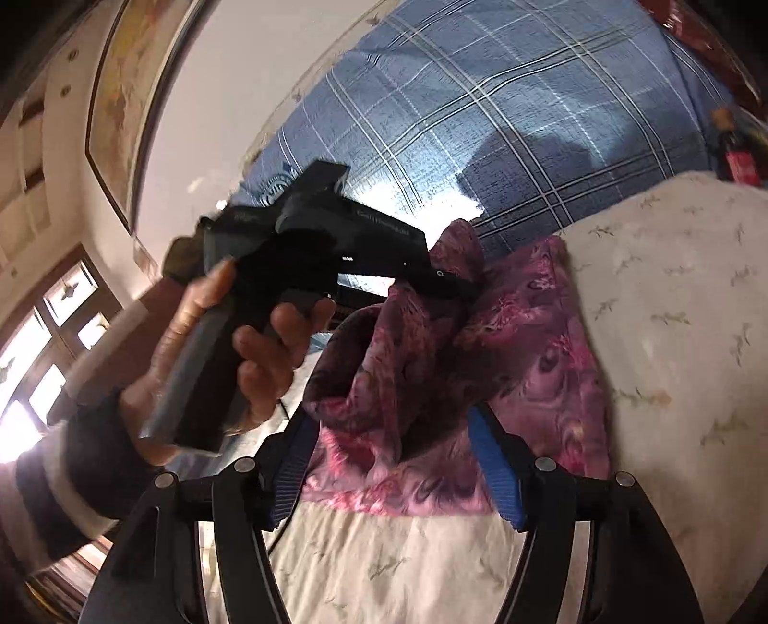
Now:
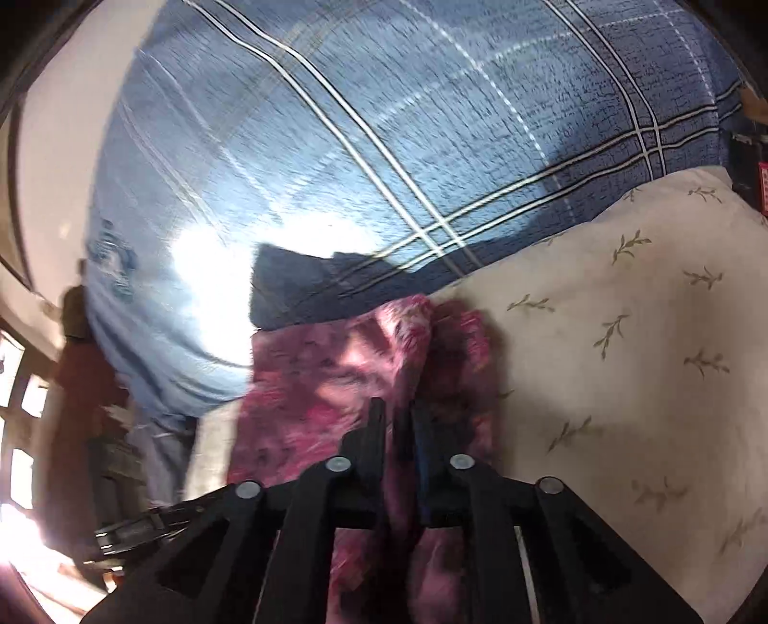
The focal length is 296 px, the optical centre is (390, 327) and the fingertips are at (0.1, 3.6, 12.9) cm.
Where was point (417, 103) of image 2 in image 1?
[545, 130]
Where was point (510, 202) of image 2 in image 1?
[588, 184]
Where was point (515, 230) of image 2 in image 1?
[591, 201]
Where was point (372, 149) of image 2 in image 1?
[522, 148]
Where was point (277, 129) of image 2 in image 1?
[470, 127]
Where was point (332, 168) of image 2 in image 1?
[499, 153]
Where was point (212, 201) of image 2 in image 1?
[409, 162]
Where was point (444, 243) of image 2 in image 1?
[554, 204]
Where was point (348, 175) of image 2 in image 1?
[508, 158]
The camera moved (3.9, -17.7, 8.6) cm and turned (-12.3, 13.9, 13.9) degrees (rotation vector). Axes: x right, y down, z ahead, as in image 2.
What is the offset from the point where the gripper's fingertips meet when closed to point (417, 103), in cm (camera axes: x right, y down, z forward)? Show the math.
Same point in image 1: (545, 130)
Lens distortion: too large to triangulate
Depth by eye ≈ 13.0 cm
Right of the camera ≈ 1.5 cm
Down from the camera ≈ -12.5 cm
Offset = (right, down, depth) - fingertips = (1.5, -12.5, 13.0) - (0.1, 3.6, 12.9) = (1.4, -16.1, 0.1) cm
Between the fingers? no
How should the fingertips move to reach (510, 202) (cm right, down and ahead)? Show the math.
Same point in image 1: (588, 184)
Lens distortion: too large to triangulate
Depth by eye ≈ 15.3 cm
Right of the camera ≈ 7.1 cm
Down from the camera ≈ -7.4 cm
Offset = (right, down, depth) - fingertips = (7.1, -7.4, 15.3) - (0.1, 3.6, 12.9) = (7.0, -11.0, 2.4) cm
Between the fingers? no
